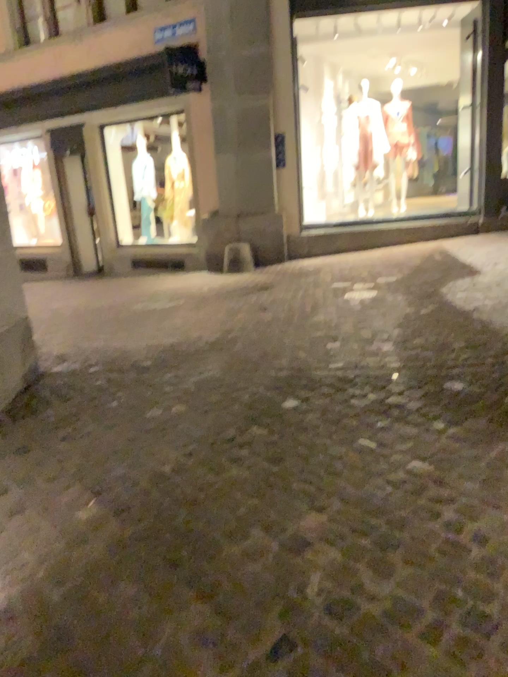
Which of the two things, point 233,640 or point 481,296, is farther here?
point 481,296

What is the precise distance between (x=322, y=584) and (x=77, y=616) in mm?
764

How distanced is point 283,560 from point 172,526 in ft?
1.54

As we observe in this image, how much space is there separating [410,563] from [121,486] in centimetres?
122

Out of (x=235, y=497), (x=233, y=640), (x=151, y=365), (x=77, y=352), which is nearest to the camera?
(x=233, y=640)

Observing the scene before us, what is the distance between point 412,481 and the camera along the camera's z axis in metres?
2.11

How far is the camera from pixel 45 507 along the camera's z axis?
233 centimetres

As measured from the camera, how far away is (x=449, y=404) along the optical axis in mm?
2682

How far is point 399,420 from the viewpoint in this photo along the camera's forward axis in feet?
8.53

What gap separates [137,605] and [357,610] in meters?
0.67

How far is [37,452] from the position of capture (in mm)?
2814

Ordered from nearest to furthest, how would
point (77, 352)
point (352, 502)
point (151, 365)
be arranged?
point (352, 502), point (151, 365), point (77, 352)

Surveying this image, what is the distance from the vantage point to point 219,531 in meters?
2.00

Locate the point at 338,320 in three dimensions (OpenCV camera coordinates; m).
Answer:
(0.64, -0.08, 4.21)

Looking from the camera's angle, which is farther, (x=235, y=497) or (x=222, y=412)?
(x=222, y=412)

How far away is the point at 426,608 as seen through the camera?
155cm

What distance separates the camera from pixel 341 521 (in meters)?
1.96

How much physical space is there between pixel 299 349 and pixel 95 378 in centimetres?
136

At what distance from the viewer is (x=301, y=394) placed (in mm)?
3027

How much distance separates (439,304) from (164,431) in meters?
2.39

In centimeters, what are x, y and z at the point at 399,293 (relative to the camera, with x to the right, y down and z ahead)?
(119, -31, 461)

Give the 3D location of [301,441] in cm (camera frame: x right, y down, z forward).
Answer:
(22, 49, 252)
